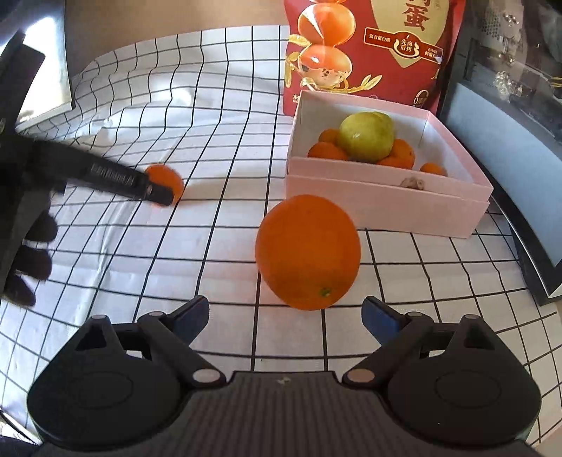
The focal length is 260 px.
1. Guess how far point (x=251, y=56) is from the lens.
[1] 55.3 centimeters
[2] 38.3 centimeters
[2]
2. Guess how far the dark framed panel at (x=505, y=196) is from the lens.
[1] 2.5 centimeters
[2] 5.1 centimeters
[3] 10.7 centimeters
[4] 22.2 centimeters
[4]
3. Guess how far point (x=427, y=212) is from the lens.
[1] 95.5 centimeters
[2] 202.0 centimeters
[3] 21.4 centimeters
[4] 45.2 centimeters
[3]
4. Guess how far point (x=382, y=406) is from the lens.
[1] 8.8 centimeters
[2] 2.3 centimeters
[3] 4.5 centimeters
[3]
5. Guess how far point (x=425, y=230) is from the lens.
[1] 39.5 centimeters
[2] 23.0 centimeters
[2]
